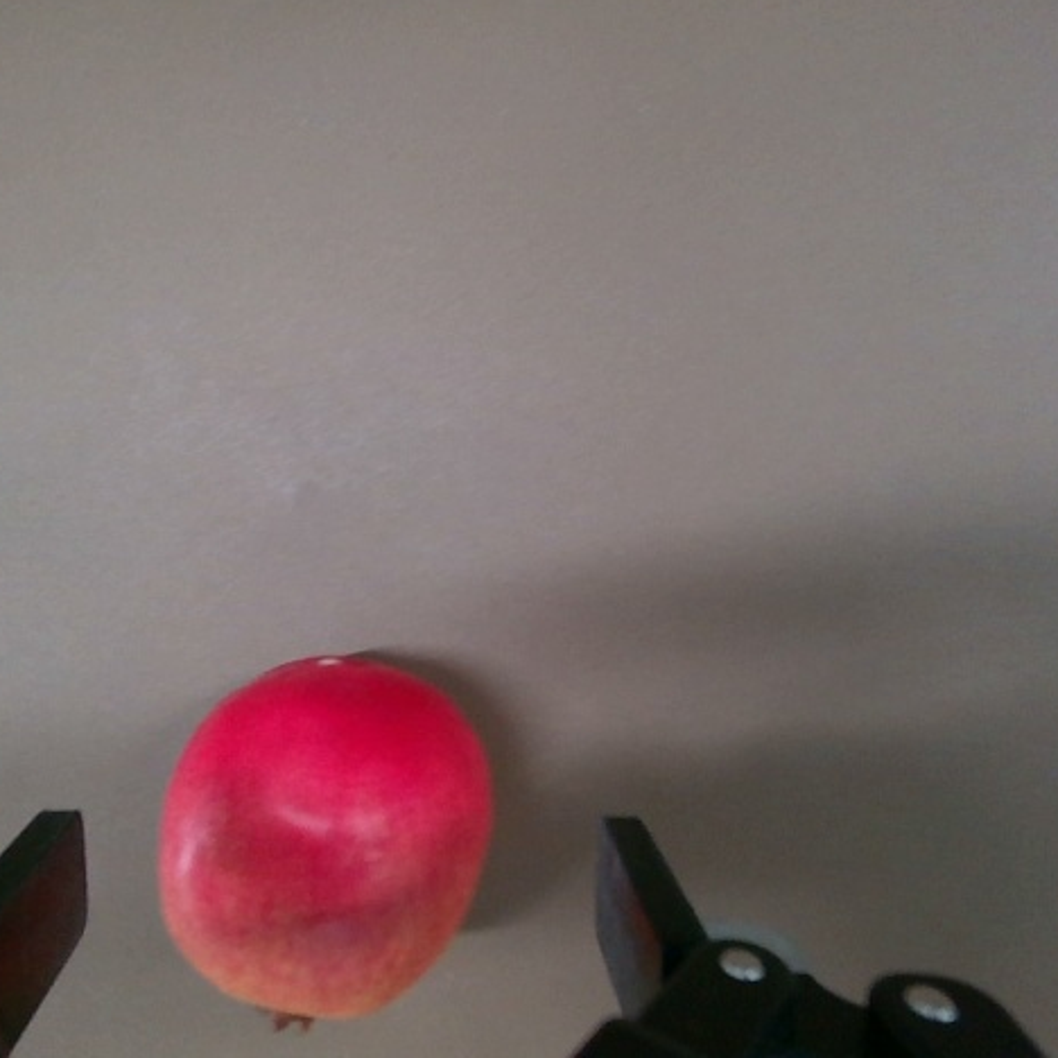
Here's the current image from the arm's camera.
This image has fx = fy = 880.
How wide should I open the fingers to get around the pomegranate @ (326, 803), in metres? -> 0.069 m.
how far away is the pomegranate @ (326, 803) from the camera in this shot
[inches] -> 6.8 in.
